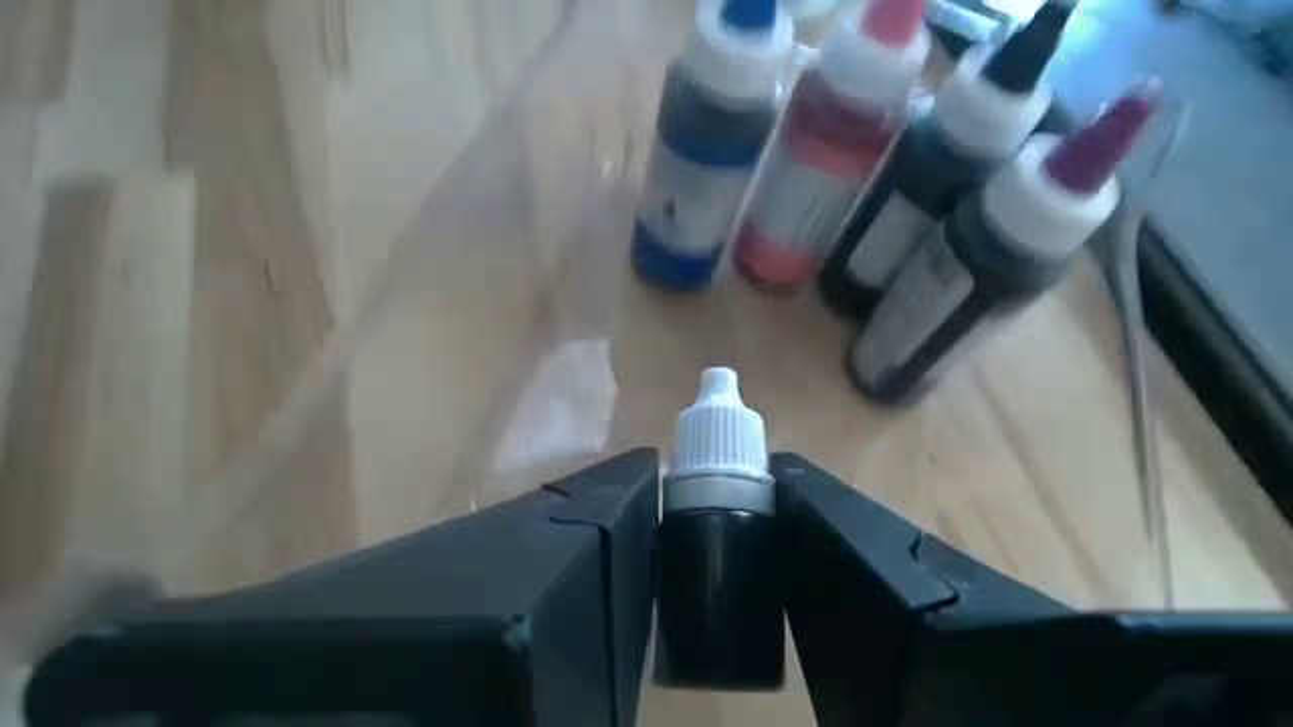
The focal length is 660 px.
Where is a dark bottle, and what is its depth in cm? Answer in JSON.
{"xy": [720, 629], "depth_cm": 8.5}
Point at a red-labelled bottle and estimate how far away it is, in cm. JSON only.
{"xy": [845, 110], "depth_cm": 18.4}
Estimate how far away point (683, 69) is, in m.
0.177
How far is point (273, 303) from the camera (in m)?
0.214
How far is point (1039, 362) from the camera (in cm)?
26.1
